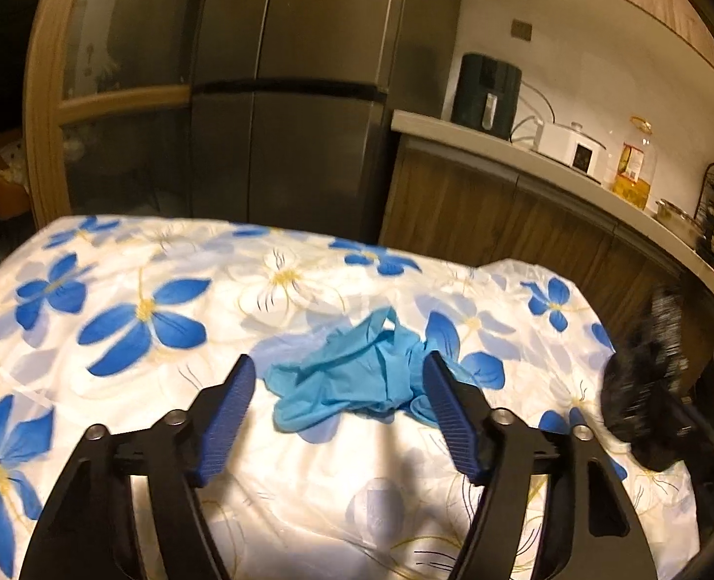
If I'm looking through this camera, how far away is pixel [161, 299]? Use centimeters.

18.5

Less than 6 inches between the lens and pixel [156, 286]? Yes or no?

no

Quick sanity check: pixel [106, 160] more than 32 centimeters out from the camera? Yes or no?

yes

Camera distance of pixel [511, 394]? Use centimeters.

17.7

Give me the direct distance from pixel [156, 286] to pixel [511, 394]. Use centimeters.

27.1

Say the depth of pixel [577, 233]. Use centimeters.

58.7

